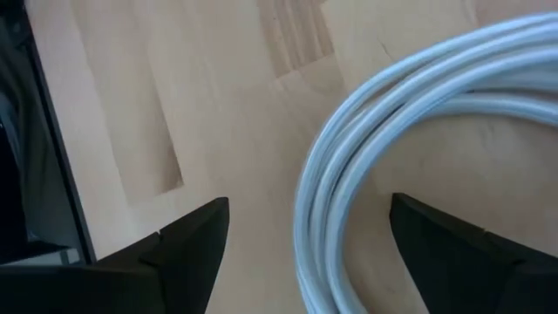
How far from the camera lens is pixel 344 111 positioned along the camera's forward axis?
0.10m

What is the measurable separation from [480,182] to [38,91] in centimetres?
26.3

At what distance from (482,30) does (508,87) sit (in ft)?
0.06

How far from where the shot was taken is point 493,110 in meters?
0.09

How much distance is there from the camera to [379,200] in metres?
0.11

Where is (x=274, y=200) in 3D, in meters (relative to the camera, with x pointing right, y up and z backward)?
(-0.003, -0.019, -0.129)

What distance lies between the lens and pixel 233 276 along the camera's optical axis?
146 millimetres

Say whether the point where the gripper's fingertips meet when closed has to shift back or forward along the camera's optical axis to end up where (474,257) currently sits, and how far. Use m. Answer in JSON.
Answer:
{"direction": "back", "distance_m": 0.045}

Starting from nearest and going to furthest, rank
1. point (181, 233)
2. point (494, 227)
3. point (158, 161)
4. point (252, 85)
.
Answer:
point (181, 233)
point (494, 227)
point (252, 85)
point (158, 161)

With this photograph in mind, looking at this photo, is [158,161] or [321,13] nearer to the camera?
[321,13]

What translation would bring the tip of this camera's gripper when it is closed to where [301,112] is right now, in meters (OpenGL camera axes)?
(-0.002, 0.037, -0.008)

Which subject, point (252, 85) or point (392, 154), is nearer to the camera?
point (392, 154)

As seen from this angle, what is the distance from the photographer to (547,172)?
0.09 meters

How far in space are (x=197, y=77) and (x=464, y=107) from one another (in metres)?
0.11

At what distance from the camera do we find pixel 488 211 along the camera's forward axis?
0.308ft

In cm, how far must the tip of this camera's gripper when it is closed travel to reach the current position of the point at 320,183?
1.2

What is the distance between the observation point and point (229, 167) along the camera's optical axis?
137 mm

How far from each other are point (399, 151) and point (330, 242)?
0.139 ft

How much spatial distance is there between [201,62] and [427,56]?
97mm

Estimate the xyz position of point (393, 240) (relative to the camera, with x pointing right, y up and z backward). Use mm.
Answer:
(44, -32, -109)

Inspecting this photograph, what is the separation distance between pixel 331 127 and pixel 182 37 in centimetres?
9.0

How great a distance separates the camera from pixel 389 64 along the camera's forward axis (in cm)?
10.0

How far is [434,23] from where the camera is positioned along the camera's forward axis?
0.09 m

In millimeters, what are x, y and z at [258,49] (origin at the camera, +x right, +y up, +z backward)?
(-9, 47, -121)

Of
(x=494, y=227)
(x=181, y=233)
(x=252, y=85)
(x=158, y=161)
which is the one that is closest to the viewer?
(x=181, y=233)

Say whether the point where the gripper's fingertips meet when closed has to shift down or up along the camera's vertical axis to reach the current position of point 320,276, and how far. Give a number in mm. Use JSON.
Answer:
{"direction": "down", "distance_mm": 27}

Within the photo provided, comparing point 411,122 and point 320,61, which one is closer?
point 411,122
